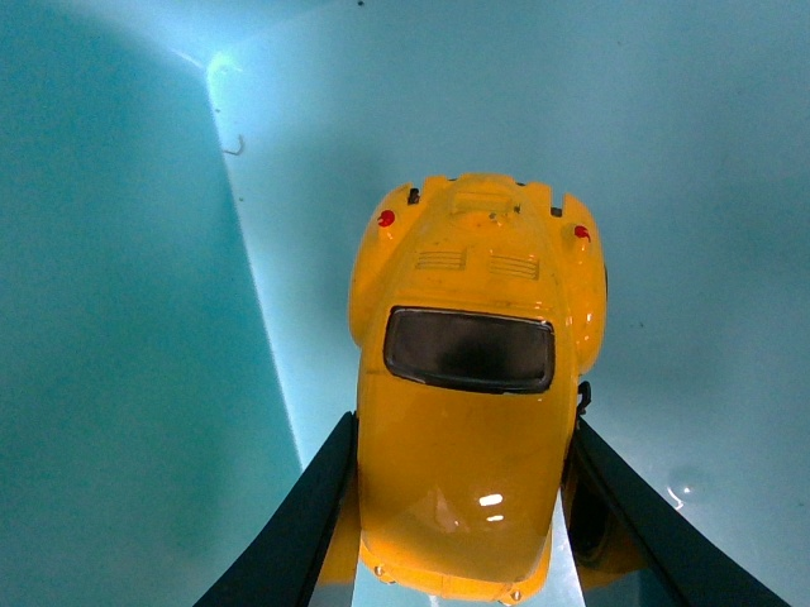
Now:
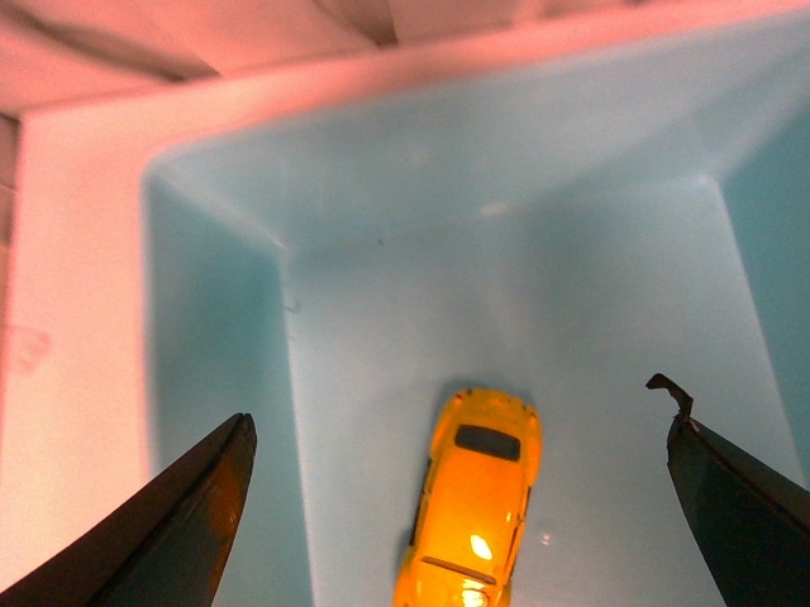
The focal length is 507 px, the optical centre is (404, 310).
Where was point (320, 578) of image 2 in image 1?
hidden
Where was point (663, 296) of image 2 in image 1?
out of view
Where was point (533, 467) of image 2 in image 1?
moved
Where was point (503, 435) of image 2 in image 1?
moved
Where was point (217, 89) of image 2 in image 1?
out of view
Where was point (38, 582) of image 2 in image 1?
on the gripper
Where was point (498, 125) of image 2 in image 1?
out of view
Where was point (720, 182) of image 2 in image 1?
out of view
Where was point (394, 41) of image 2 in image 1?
out of view
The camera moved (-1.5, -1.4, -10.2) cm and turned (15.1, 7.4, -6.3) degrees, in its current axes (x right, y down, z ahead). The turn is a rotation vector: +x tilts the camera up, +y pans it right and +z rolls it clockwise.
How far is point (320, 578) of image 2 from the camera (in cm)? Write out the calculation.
Same point in image 1: hidden, so can't triangulate
Depth ≈ 22.6 cm
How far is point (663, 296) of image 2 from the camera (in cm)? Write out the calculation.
Same point in image 1: out of view, so can't triangulate
Depth ≈ 23.3 cm
